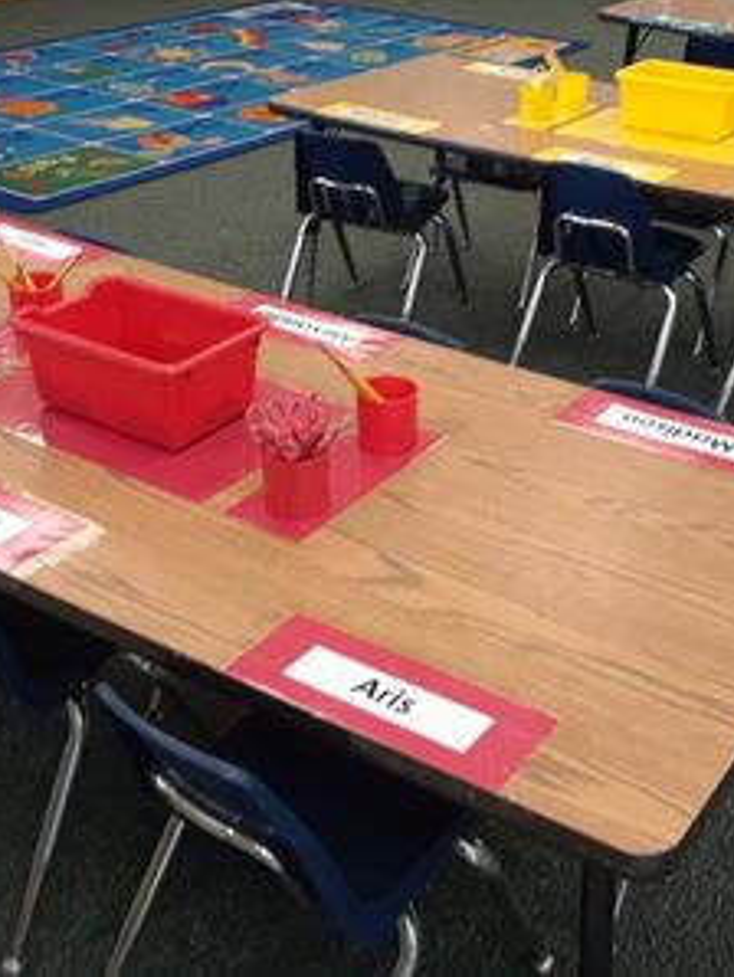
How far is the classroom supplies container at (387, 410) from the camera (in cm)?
187.0
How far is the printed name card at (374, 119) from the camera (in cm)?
360.4
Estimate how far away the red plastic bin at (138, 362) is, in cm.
192.3
